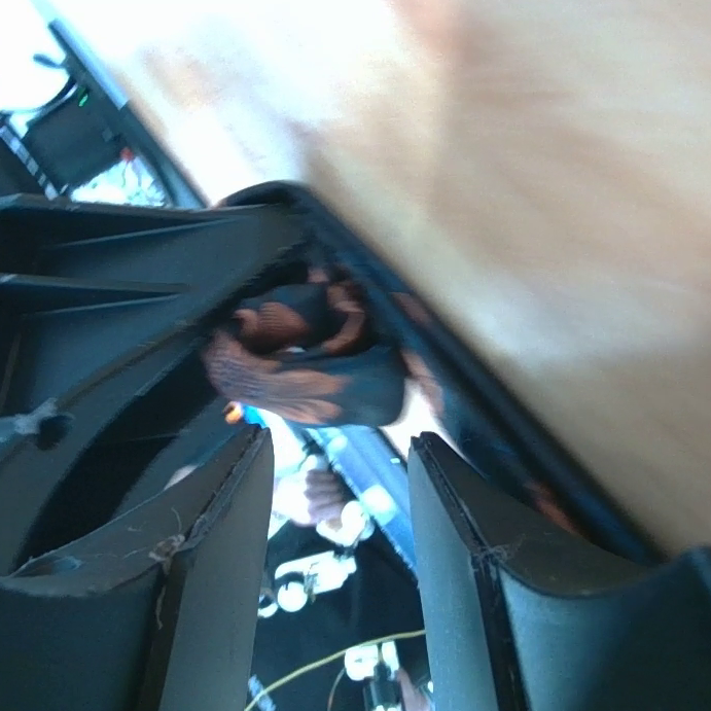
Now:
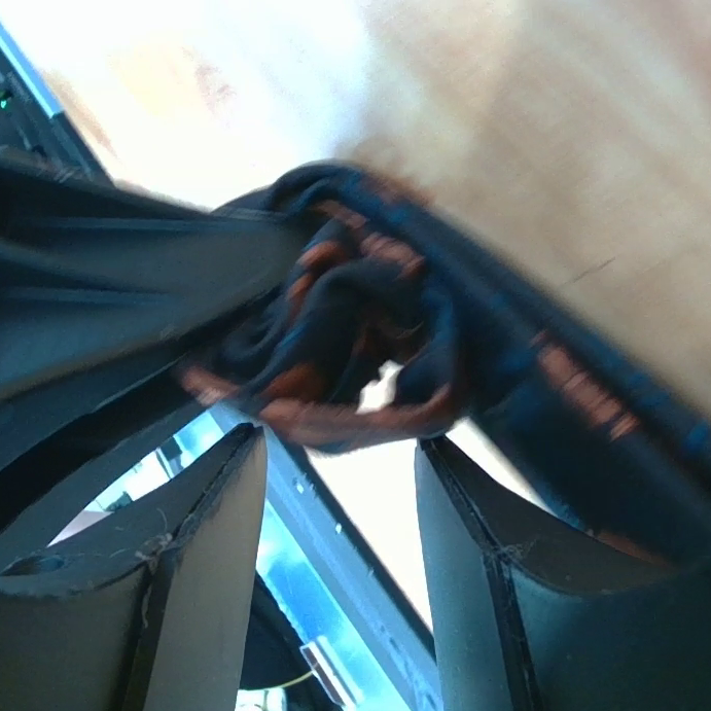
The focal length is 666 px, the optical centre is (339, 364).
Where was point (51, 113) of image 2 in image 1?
[121, 104]
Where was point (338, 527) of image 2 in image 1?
[393, 458]
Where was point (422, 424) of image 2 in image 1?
moved
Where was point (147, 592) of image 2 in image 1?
on the gripper
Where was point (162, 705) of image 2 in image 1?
on the gripper
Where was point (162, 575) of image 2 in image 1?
on the gripper
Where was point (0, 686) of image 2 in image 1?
on the gripper
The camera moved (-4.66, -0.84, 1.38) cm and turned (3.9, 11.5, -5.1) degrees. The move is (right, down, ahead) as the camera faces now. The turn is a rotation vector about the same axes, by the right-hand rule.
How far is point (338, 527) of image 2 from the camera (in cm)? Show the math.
Same point in image 1: (393, 458)
Lens distortion: small
Without the rotation = (393, 458) rotated by (-3.9, -11.5, 5.1) degrees = (248, 504)
Disparity in x = 248 - 338 = -90 px
Pixels from centre = 248 - 339 = -91 px
Depth = (focal length * move right - pixels from centre * move ahead) / disparity = (666 * (-4.66) - (-91) * 1.38) / (-90) = (-3103.56 - (-125.58)) / (-90) = -2977.98 / (-90) = 33.1 cm
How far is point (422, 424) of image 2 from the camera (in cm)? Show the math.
Same point in image 1: it moved, so can't triangulate
Depth by eye ~ 11.9 cm
